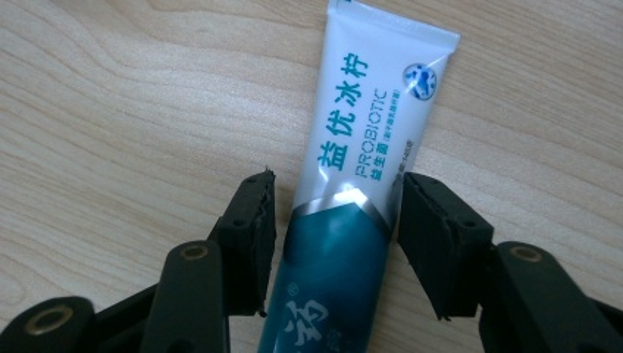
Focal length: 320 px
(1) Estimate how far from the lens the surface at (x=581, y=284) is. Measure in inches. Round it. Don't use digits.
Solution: four inches
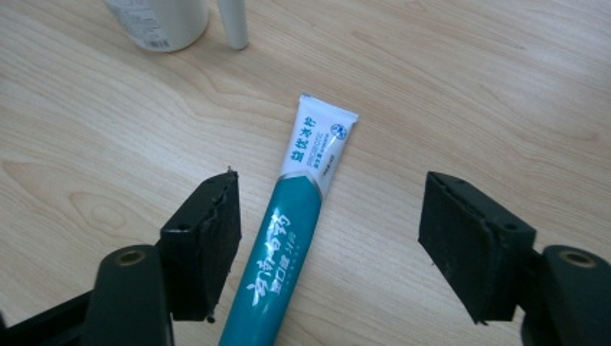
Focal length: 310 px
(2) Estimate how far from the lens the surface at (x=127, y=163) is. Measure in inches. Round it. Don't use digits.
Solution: nine inches
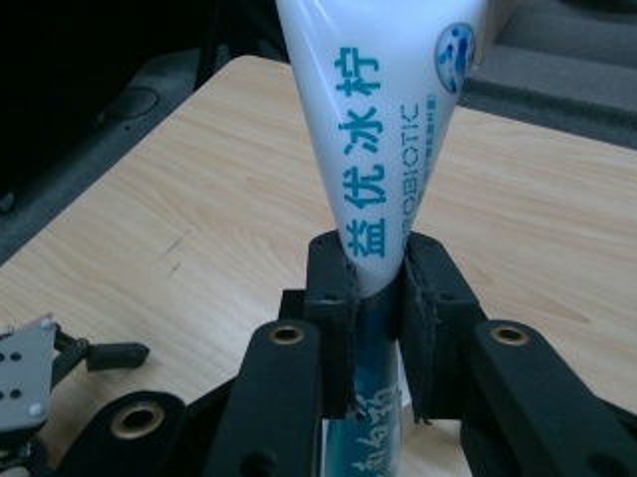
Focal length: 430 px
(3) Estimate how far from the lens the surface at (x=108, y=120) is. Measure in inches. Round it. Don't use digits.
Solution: sixty-four inches
